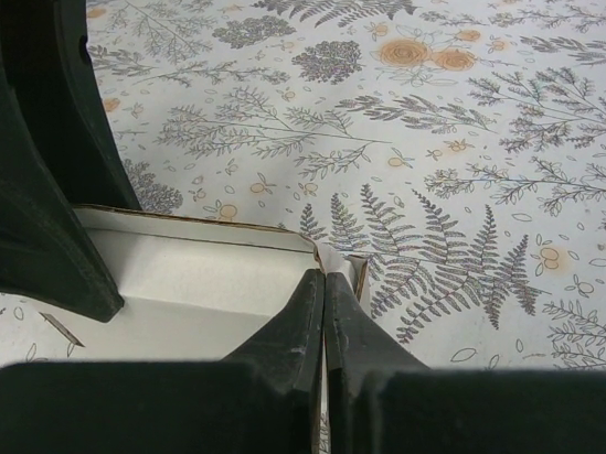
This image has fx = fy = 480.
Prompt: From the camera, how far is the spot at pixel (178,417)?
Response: 32 millimeters

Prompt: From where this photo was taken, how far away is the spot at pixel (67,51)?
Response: 141 millimeters

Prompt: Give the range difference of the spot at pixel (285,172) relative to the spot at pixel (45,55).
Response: 169 millimeters

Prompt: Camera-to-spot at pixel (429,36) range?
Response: 390 millimeters

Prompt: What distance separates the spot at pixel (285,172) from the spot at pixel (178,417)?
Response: 280 millimeters

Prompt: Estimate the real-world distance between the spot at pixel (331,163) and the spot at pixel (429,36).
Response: 167 millimeters

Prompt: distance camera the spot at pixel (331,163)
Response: 308 millimeters

